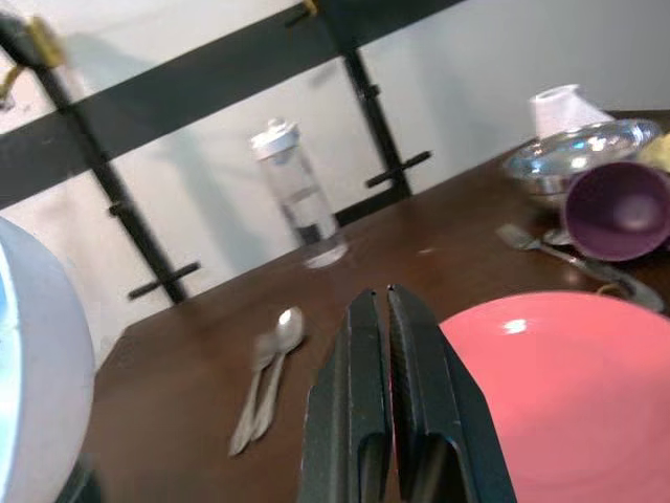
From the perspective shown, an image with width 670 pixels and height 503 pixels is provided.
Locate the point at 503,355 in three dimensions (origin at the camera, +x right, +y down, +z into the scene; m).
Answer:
(0.133, 0.091, 0.337)

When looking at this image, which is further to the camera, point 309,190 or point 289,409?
point 309,190

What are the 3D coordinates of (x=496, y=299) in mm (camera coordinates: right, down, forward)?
(159, 56, 419)

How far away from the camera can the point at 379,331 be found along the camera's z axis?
8.4cm

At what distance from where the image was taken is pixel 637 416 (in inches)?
9.76

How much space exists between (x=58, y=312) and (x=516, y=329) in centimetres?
33.1

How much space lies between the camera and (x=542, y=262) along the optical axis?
1.452 ft

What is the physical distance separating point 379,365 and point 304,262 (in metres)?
0.66

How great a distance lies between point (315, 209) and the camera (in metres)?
0.65

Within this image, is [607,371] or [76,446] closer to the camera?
[76,446]

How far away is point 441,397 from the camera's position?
0.07m

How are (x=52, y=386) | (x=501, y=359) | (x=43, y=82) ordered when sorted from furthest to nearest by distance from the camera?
(x=43, y=82) → (x=501, y=359) → (x=52, y=386)

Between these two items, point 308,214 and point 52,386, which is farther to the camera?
point 308,214

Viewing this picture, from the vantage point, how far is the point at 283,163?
625mm

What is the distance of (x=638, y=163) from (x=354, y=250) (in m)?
0.40

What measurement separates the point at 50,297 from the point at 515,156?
569mm

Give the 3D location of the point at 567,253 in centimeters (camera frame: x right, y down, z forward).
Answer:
(24.0, 1.2, 43.8)

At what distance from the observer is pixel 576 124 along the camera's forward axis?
2.121 ft

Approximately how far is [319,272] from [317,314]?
0.13m

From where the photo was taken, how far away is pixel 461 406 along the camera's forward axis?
7.1 cm

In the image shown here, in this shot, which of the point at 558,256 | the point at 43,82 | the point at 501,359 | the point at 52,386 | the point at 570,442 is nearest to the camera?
the point at 52,386

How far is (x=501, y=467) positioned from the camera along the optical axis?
63 mm
